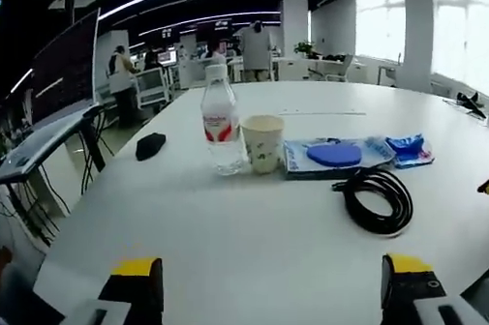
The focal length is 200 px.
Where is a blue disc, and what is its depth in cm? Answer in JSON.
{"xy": [336, 156], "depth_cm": 35.4}
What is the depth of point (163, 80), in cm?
233.5
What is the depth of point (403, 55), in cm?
247.4
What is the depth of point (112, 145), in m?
2.175
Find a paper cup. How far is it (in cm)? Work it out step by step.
Position in the image: (262, 130)
Opposite edges: (262, 115), (262, 173)
Size in pixels = 173 - 115 = 58 px
Physical size ≈ 9.6 cm
Depth = focal length · physical size / size in pixels = 200 · 9.6 / 58 = 33.1 cm
